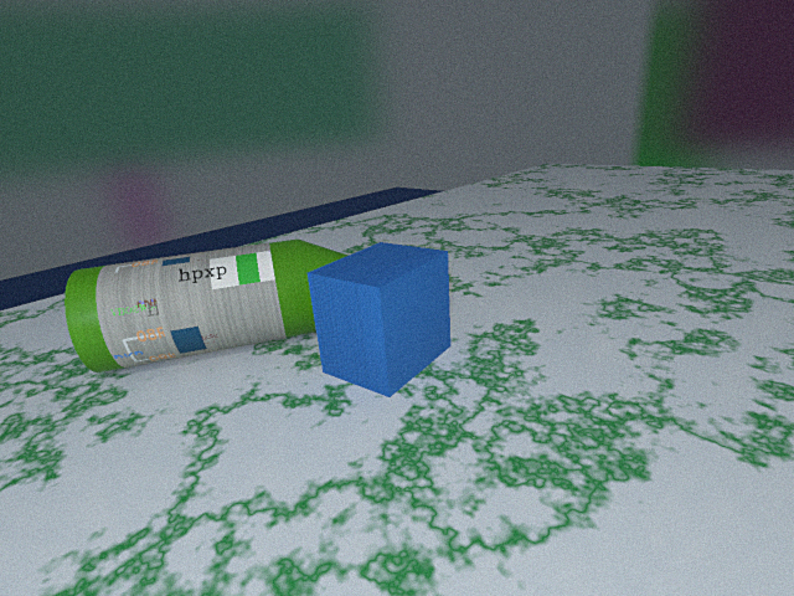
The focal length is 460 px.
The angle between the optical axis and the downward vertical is 67°.
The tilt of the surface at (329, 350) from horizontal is 90°.
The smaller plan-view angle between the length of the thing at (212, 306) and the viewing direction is 76°.
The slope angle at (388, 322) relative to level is 89°.
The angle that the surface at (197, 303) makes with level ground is 70°.
